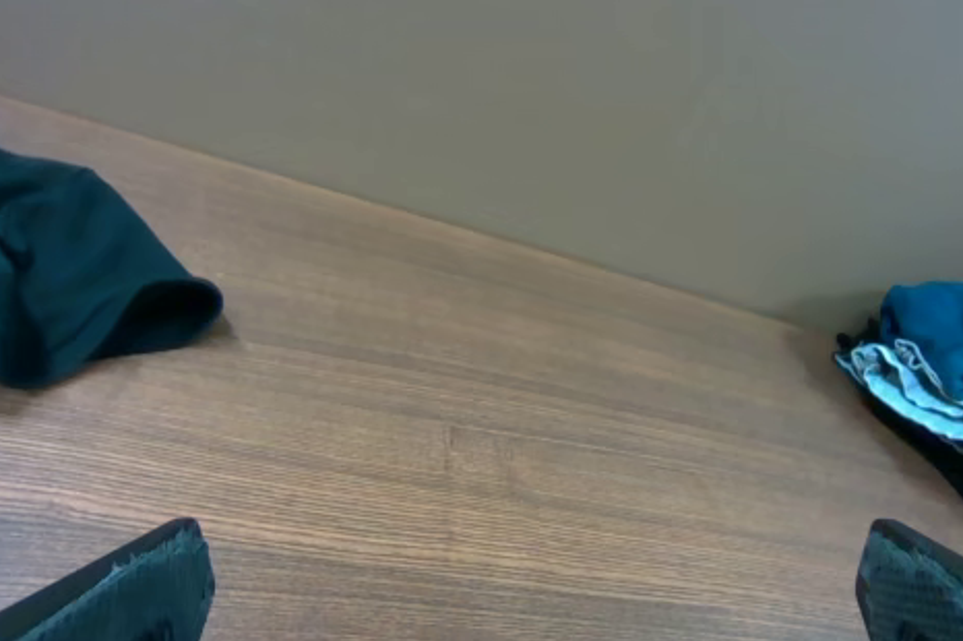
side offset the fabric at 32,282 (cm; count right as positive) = -26.5
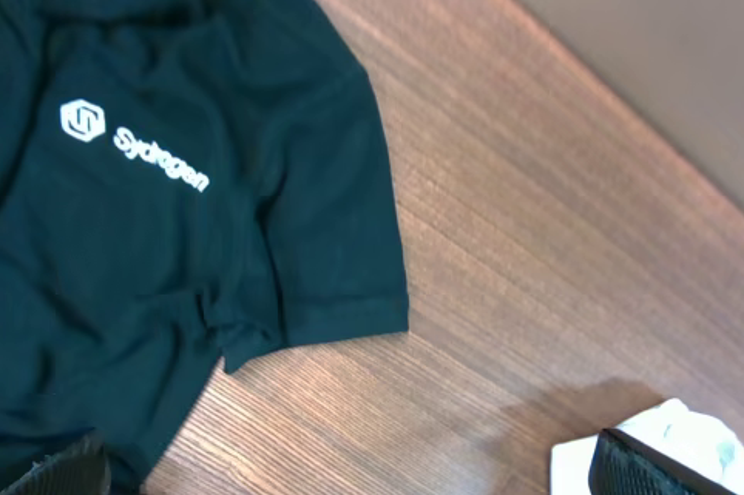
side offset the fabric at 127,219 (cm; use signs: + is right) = -13.0
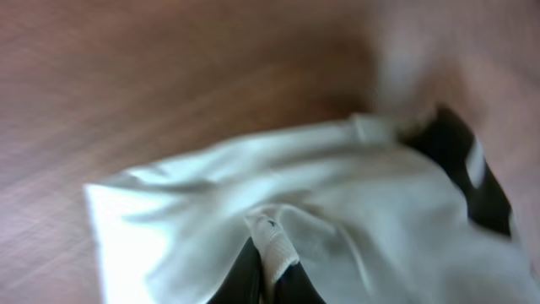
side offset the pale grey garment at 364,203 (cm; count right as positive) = 5.9
